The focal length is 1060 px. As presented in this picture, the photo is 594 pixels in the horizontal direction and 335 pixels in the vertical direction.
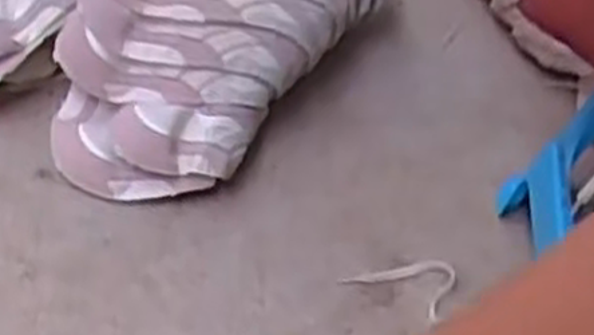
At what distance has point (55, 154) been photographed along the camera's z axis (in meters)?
0.95

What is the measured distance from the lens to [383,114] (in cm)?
104.9

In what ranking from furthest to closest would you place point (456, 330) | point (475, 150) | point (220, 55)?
point (475, 150), point (220, 55), point (456, 330)

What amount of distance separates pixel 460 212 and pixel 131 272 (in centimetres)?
32.6

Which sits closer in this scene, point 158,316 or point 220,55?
point 158,316

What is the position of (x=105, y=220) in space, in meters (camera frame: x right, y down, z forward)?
(-0.168, 0.047, 0.922)

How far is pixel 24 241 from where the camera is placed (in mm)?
892

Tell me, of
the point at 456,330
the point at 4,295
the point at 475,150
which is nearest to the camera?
the point at 456,330

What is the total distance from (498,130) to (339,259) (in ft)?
0.87

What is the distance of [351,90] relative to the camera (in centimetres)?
105.1

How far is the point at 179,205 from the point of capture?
37.26 inches

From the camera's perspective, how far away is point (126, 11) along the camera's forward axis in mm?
942

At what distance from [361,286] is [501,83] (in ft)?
0.98

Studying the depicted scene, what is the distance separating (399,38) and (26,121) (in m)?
0.41

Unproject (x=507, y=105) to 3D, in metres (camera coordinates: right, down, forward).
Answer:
(0.212, -0.064, 1.128)

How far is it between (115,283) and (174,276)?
2.03 inches

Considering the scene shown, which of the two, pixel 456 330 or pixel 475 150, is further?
pixel 475 150

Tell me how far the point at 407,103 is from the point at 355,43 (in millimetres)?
90

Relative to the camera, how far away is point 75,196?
0.94 m

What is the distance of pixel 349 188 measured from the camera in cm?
101.7

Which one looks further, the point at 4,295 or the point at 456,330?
the point at 4,295

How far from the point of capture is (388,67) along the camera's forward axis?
3.614ft

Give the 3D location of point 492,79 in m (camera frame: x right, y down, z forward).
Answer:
(0.196, -0.089, 1.118)
